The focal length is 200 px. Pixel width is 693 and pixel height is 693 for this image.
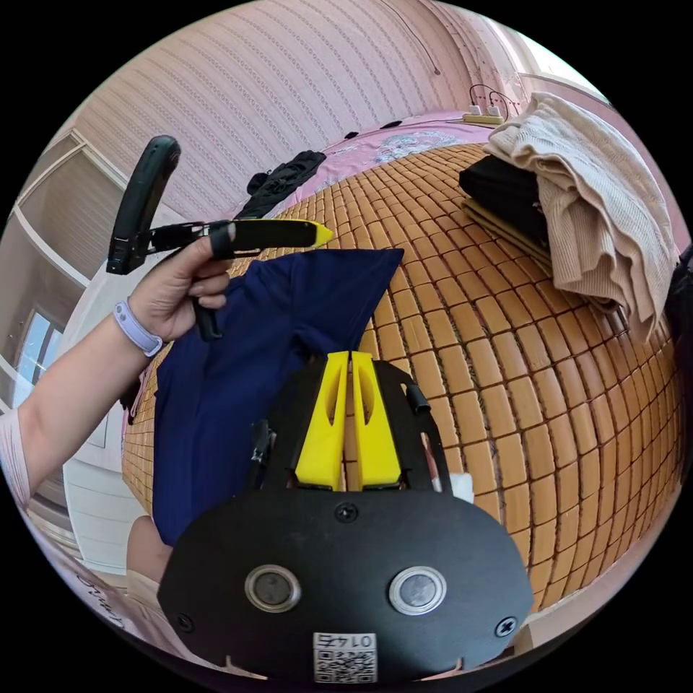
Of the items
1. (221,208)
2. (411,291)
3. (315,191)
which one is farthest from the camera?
(221,208)

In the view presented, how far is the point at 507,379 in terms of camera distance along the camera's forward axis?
11.5cm

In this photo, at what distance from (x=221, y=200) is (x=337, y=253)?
152.1cm

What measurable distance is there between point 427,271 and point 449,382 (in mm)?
112

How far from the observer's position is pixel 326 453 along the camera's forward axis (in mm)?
65

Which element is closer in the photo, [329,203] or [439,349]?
[439,349]

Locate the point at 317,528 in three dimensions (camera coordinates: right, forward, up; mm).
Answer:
(-7, 40, -44)

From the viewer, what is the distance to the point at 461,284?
0.159m

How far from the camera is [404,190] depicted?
0.876ft

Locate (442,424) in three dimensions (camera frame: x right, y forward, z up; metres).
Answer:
(0.067, 0.125, -0.049)

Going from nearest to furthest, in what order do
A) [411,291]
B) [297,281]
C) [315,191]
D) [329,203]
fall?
[411,291] → [297,281] → [329,203] → [315,191]

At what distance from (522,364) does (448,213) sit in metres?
0.206

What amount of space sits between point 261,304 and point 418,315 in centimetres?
22.3

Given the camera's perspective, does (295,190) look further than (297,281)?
Yes

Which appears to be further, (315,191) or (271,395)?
(315,191)

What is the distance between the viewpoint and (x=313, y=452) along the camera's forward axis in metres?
0.065

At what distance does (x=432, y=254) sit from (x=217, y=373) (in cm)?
32.0

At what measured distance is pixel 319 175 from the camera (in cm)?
51.3

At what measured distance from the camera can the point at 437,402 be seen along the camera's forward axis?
0.133 m

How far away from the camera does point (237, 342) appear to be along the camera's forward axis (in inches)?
10.76

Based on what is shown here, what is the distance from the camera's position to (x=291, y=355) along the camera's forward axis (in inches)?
8.35

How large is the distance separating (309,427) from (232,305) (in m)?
0.336

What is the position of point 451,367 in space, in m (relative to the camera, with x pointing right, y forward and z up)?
(0.079, 0.138, -0.010)
